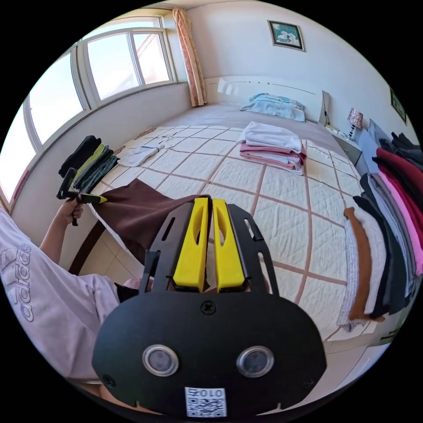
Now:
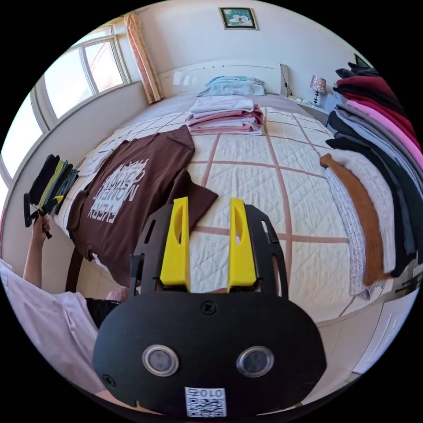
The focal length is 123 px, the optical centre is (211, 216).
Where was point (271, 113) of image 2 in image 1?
[311, 148]
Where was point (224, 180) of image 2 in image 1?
[268, 216]
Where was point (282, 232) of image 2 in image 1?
[302, 268]
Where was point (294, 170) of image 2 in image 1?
[321, 217]
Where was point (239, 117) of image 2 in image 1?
[286, 155]
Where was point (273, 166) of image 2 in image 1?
[307, 210]
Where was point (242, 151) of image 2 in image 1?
[284, 190]
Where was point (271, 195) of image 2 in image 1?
[300, 237]
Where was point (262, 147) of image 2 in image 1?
[301, 189]
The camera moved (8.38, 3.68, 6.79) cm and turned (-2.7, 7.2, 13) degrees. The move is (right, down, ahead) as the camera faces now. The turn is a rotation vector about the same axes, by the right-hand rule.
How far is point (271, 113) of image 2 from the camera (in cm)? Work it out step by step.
In image 1: (311, 148)
Lens distortion: too large to triangulate
Estimated depth ≈ 53.3 cm
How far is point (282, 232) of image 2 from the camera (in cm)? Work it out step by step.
In image 1: (302, 268)
Lens distortion: too large to triangulate
Estimated depth ≈ 20.4 cm
